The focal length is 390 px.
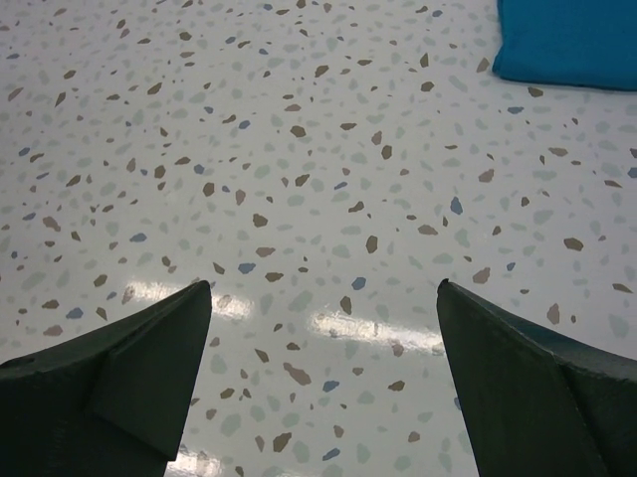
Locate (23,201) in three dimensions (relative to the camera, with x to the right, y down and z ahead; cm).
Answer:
(-37.4, -5.4, 47.7)

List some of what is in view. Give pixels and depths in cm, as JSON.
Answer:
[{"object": "turquoise-blue t-shirt", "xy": [566, 39], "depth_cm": 47.7}]

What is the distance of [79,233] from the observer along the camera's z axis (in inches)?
17.85

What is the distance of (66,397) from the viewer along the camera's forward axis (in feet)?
0.22

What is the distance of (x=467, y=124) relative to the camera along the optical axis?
46.7 centimetres

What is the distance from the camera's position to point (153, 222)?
0.45m

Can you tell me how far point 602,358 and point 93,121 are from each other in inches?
23.75

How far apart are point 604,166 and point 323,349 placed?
0.37m

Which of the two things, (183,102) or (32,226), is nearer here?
(32,226)

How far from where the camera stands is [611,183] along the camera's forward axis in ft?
1.39

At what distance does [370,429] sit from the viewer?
34.9 centimetres

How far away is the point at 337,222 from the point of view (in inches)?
17.00

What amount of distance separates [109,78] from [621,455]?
0.66m

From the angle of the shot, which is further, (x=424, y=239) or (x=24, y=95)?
(x=24, y=95)

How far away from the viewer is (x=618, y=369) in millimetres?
68

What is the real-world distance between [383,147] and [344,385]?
0.887ft

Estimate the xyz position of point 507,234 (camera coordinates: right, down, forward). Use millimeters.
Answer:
(190, -11, 410)

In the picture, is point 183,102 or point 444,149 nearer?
point 444,149
